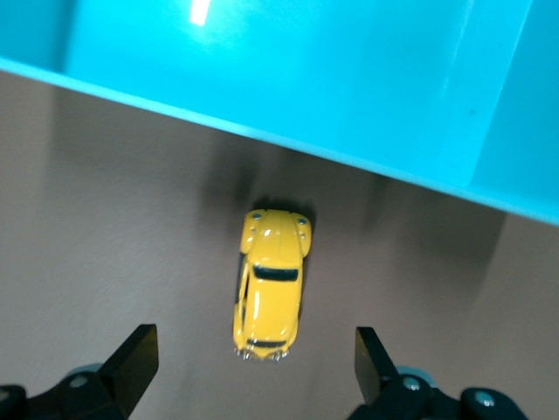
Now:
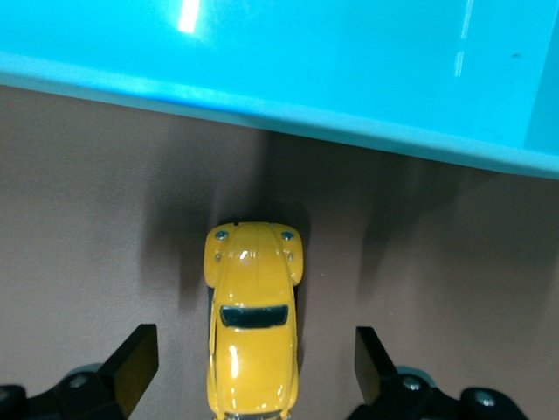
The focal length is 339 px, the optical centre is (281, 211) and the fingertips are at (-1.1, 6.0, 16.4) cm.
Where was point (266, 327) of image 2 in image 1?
[283, 281]
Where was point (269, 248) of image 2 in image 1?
[289, 229]
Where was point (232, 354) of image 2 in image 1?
[257, 298]
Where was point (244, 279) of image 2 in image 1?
[270, 248]
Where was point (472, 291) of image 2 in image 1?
[427, 277]
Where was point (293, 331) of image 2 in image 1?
[299, 287]
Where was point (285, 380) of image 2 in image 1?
[290, 321]
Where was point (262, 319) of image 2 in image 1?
[280, 276]
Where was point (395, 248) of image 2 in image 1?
[375, 240]
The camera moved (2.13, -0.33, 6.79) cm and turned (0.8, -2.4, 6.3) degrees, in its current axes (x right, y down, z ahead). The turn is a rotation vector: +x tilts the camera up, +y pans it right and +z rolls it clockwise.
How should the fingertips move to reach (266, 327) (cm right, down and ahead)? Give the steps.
Same point in image 1: (283, 281)
Lens distortion: small
With the camera's turn undone = (283, 281) rotated by (-0.8, 2.4, -6.3) degrees = (305, 285)
Parallax in y = 285 − 327 = -42 px
Pixels from centre = 285 − 211 = 74 px
Depth = (focal length × move down − pixels from centre × move ahead) ÷ parallax = (339 × (-0.33) − 74 × 6.79) ÷ (-42) = (-111.87 − 502.46) ÷ (-42) = -614.33 ÷ (-42) = 14.6 cm
Right of the camera = (x − centre x) × depth ÷ focal length = (266 − 281) × 14.6 ÷ 339 = -0.6 cm
Down from the camera = (y − centre y) × depth ÷ focal length = (327 − 211) × 14.6 ÷ 339 = 5.0 cm
Offset = (right, down, depth) − fingertips = (-0.6, 5.0, 14.6) − (-1.1, 6.0, 16.4) = (0.5, -1.0, -1.8) cm
Is that point where the fingertips would close? maybe
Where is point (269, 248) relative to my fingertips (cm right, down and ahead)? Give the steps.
Same point in image 1: (289, 229)
Lens distortion: small
With the camera's turn undone = (289, 229) rotated by (-0.8, 2.4, -6.3) degrees = (305, 232)
Parallax in x = 305 − 269 = 36 px
Pixels from centre = 305 − 281 = 24 px
Depth = (focal length × move right − pixels from centre × move ahead) ÷ parallax = (339 × 2.13 − 24 × 6.79) ÷ 36 = (722.07 − 162.96) ÷ 36 = 559.11 ÷ 36 = 15.5 cm
Right of the camera = (x − centre x) × depth ÷ focal length = (269 − 281) × 15.5 ÷ 339 = -0.5 cm
Down from the camera = (y − centre y) × depth ÷ focal length = (248 − 211) × 15.5 ÷ 339 = 1.7 cm
Offset = (right, down, depth) − fingertips = (-0.5, 1.7, 15.5) − (-1.1, 6.0, 16.4) = (0.6, -4.3, -0.9) cm
Is that point where the fingertips would close? no
